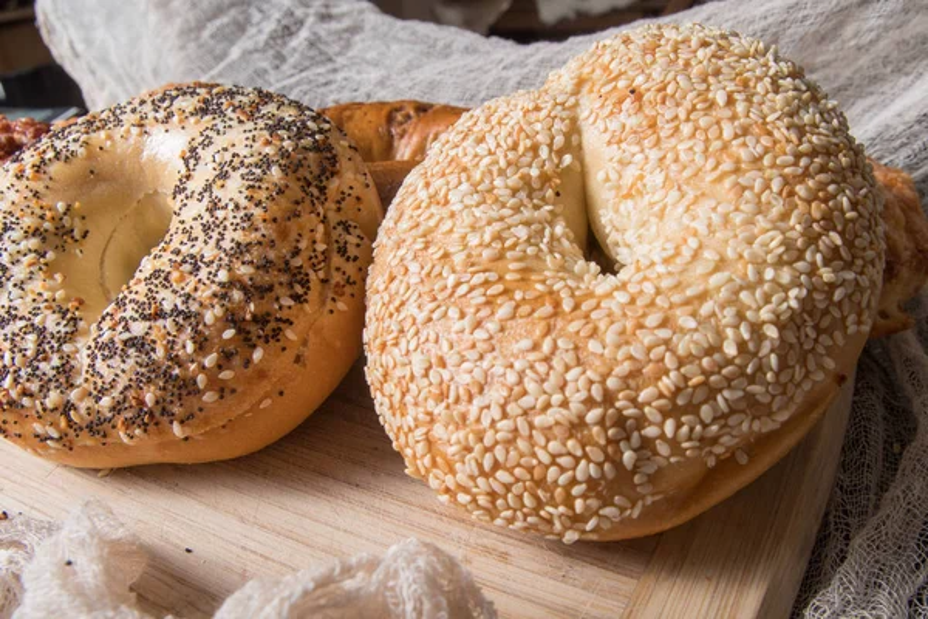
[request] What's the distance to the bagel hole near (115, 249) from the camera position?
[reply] 29.1 centimetres.
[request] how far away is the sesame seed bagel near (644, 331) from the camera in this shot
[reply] 23.0 centimetres.
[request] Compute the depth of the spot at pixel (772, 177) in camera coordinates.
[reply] 23.7 centimetres.
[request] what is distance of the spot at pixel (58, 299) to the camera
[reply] 27.3 centimetres.
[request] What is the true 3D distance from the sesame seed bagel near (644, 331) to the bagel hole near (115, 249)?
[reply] 12.9 centimetres.
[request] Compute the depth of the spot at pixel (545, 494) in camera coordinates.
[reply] 23.6 centimetres.
